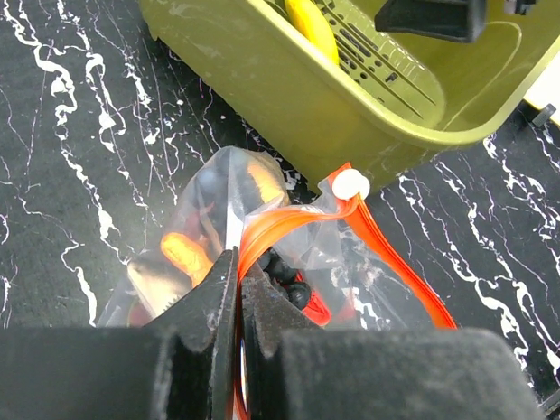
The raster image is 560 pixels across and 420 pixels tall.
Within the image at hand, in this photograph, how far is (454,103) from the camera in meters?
0.471

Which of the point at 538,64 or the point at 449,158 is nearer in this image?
the point at 538,64

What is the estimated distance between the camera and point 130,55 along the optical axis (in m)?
0.416

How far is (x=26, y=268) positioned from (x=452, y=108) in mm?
473

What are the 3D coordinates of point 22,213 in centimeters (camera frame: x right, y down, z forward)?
(-23.0, 0.3, 32.7)

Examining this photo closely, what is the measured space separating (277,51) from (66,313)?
0.271 metres

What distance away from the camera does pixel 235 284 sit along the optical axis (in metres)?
0.118

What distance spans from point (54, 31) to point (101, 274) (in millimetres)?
274

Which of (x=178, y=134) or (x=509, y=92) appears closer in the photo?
(x=509, y=92)

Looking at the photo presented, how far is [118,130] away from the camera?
38.2 centimetres

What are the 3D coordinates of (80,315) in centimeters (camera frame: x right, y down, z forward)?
(-16.8, 9.0, 31.4)

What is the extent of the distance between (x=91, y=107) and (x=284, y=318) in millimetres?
374

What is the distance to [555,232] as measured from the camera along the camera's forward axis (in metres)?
0.509

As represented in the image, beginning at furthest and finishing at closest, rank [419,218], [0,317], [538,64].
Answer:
[419,218] → [538,64] → [0,317]

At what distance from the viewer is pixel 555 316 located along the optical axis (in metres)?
0.462

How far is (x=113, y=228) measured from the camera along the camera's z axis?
0.347m

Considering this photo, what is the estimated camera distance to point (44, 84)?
0.375 meters

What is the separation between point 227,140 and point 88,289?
0.202 metres

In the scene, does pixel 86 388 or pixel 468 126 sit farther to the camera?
pixel 468 126

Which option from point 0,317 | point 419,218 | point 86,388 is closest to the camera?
point 86,388

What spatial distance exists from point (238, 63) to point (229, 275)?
266mm

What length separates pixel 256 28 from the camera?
28.6 cm

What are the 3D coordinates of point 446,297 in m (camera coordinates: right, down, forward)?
(0.176, 0.093, 0.429)
